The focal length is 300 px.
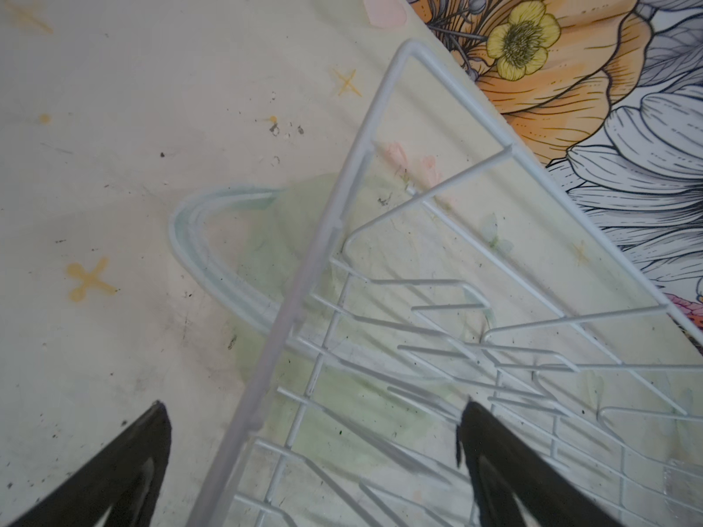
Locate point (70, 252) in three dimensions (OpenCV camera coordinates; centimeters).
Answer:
(-14.2, -0.5, 13.3)

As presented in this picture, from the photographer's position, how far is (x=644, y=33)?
26.3 centimetres

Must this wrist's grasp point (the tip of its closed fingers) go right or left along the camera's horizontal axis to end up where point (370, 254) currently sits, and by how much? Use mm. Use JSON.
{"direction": "right", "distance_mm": 25}

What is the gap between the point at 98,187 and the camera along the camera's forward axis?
0.14 metres

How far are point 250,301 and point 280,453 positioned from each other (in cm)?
8.6

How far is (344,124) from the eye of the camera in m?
0.23

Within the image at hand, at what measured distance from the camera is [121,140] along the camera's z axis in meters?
0.15

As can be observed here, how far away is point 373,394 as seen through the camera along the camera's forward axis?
0.21 m

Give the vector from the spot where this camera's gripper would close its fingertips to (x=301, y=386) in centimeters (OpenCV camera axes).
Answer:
(-2.1, 2.5, 9.3)

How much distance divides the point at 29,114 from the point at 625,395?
1.899 ft

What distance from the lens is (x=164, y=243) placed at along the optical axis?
6.14 inches

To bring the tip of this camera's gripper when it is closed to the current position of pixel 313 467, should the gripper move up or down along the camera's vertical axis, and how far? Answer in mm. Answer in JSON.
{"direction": "down", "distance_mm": 70}

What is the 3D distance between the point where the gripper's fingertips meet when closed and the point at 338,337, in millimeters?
110

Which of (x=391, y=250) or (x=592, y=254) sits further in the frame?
(x=592, y=254)

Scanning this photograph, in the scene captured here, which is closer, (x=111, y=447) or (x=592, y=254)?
(x=111, y=447)

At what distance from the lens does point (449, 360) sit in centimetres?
25.5

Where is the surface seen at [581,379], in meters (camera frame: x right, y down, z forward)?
(0.239, 0.114, 0.346)

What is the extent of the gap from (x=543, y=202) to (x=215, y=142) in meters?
0.35

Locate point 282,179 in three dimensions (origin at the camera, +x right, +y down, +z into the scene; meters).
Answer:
(-0.049, -0.054, 0.197)

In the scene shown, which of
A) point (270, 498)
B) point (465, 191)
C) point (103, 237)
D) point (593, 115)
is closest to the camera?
point (103, 237)

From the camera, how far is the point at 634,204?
0.38 m

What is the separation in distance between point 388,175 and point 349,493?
215mm

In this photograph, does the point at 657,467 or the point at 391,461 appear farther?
the point at 657,467

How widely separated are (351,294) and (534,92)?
0.949 ft

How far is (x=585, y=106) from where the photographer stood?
12.62 inches

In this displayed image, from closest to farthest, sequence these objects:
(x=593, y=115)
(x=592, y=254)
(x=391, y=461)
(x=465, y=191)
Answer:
1. (x=391, y=461)
2. (x=465, y=191)
3. (x=593, y=115)
4. (x=592, y=254)

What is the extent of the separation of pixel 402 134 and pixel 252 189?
0.14 m
